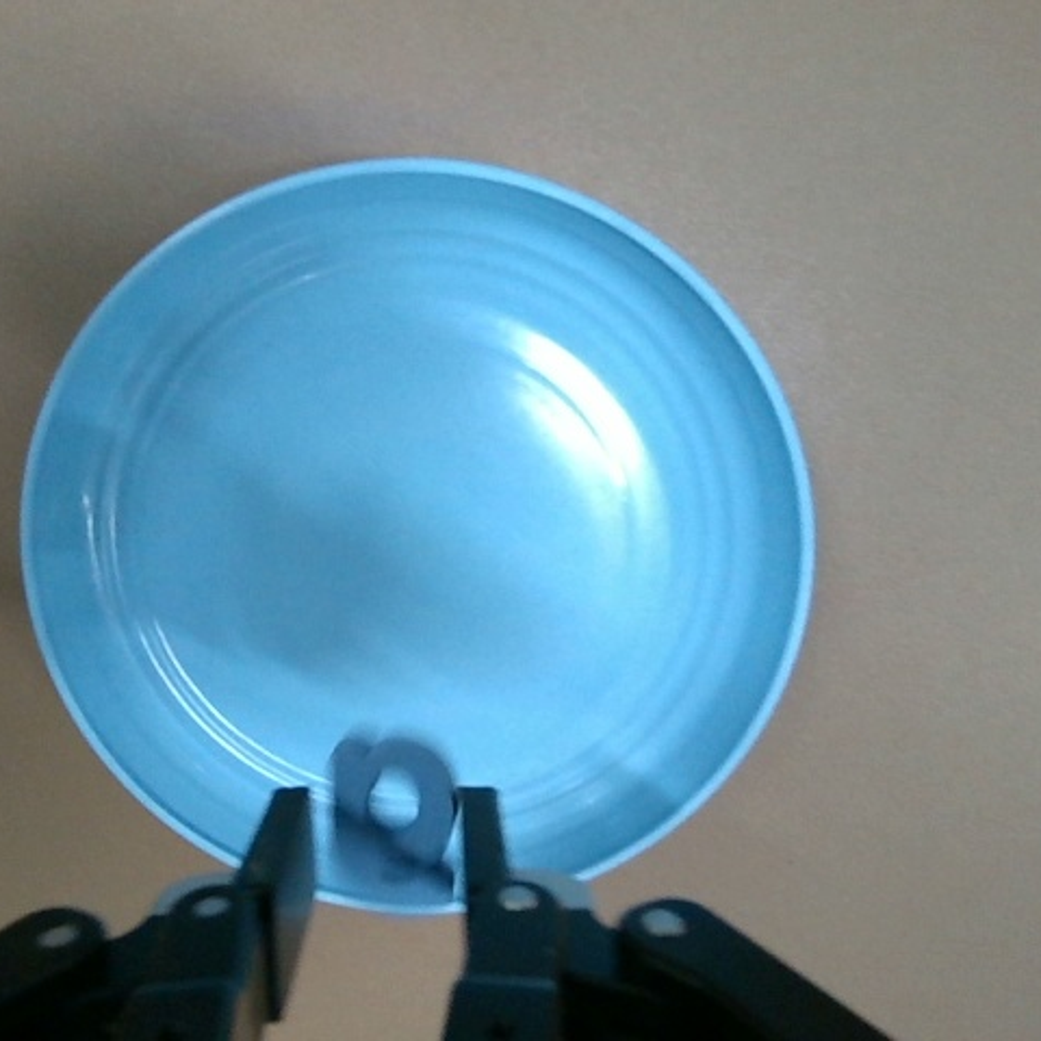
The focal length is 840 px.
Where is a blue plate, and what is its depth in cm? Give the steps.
Position in the image: (415, 454)
Edge pixels: (34, 624), (797, 439)
Span in the image = sqrt((797 - 34)^2 + (624 - 439)^2) = 785 px
Real span: about 19.3 cm
Distance from the camera = focal length * real span / span in the image = 840 * 19.3 / 785 = 20.7 cm
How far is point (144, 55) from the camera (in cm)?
20.0
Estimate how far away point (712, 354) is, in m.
0.20
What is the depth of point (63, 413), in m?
0.20
